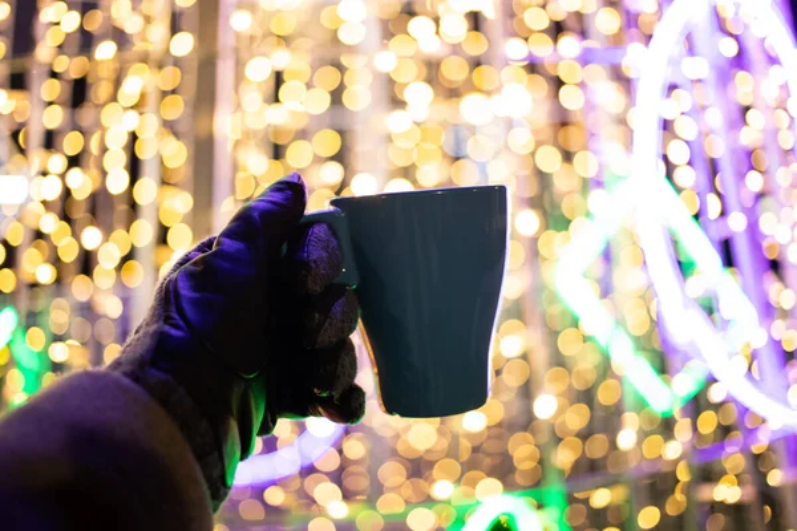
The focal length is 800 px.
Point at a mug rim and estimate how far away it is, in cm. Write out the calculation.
Position in the image: (420, 193)
Edges: (330, 201), (505, 186)
Apparent span = sqrt((505 - 330)^2 + (201 - 186)^2) = 176 px
True span: about 8.3 cm
Depth = focal length * true span / apparent span = 800 * 8.3 / 176 = 37.7 cm
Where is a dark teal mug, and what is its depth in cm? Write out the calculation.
Position in the image: (425, 290)
Edges: (415, 191), (441, 414)
Apparent span = sqrt((441 - 415)^2 + (414 - 191)^2) = 225 px
True span: about 11.0 cm
Depth = focal length * true span / apparent span = 800 * 11.0 / 225 = 39.1 cm
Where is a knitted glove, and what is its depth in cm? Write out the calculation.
Position in the image: (250, 333)
Edges: (210, 495), (303, 185)
Apparent span = sqrt((303 - 210)^2 + (495 - 185)^2) = 324 px
True span: about 15.9 cm
Depth = focal length * true span / apparent span = 800 * 15.9 / 324 = 39.3 cm
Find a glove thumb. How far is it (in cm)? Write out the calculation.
Position in the image: (241, 275)
Edges: (206, 347), (286, 177)
Apparent span = sqrt((286 - 206)^2 + (347 - 177)^2) = 188 px
True span: about 9.2 cm
Depth = focal length * true span / apparent span = 800 * 9.2 / 188 = 39.1 cm
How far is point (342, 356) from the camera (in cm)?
42.6
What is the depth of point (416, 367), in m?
0.395
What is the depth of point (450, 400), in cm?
39.6
